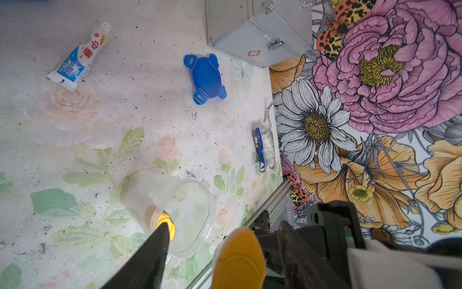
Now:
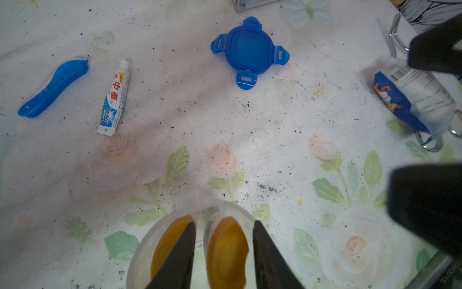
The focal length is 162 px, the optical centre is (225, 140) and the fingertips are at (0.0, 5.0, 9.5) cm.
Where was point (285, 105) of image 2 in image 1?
[215, 125]
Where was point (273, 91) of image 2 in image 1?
[211, 113]
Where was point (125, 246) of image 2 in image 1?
[57, 203]
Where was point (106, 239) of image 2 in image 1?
[34, 195]
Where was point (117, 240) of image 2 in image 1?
[49, 196]
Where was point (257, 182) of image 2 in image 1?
[186, 169]
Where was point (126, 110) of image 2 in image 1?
[92, 71]
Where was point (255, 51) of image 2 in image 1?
[210, 81]
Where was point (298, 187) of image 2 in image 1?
[207, 177]
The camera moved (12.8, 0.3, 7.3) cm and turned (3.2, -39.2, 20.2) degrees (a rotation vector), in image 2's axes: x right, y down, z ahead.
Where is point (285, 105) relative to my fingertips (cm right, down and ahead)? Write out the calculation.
In image 1: (215, 125)
Lens distortion: small
Without the rotation = (215, 125) rotated by (-3.2, 39.2, -20.2) degrees = (334, 114)
Parallax in x = 334 - 285 = 49 px
Pixels from centre = 334 - 225 = 109 px
Depth = (focal length * move right - pixels from centre * move ahead) / parallax = (162 * 12.8 - 109 * 7.3) / 49 = (2073.6 - 795.7) / 49 = 1277.9 / 49 = 26.1 cm
Right of the camera ≈ 9.6 cm
Down from the camera ≈ -5.1 cm
From the fingertips = (right, down, depth) - fingertips = (9.6, -5.1, 26.1) - (0.0, 5.0, 9.5) = (9.6, -10.1, 16.6) cm
Would the fingertips close on that exact spot? no
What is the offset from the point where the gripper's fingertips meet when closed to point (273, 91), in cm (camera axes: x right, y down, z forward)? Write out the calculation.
In image 1: (211, 113)
Lens distortion: small
Without the rotation = (211, 113) rotated by (-3.2, 39.2, -20.2) degrees = (323, 104)
Parallax in x = 323 - 273 = 50 px
Pixels from centre = 323 - 225 = 98 px
Depth = (focal length * move right - pixels from centre * move ahead) / parallax = (162 * 12.8 - 98 * 7.3) / 50 = (2073.6 - 715.4) / 50 = 1358.2 / 50 = 27.2 cm
Right of the camera ≈ 8.1 cm
Down from the camera ≈ -7.6 cm
From the fingertips = (right, down, depth) - fingertips = (8.1, -7.6, 27.2) - (0.0, 5.0, 9.5) = (8.1, -12.6, 17.7) cm
Would the fingertips close on that exact spot? no
